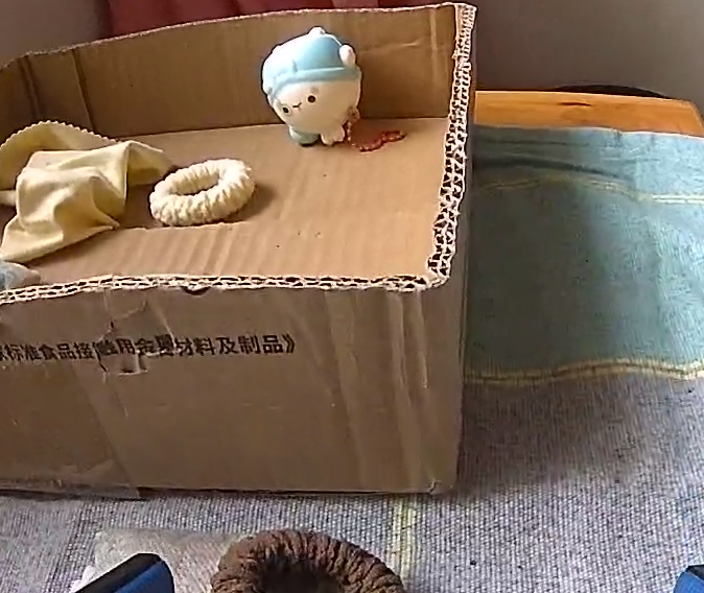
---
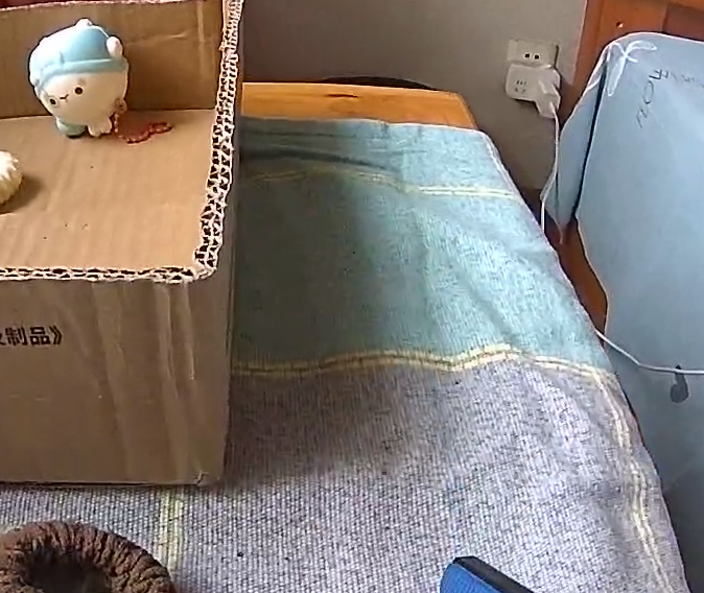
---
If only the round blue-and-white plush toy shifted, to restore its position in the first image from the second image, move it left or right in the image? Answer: right
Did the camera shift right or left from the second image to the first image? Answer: left
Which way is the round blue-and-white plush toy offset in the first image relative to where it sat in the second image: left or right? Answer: right
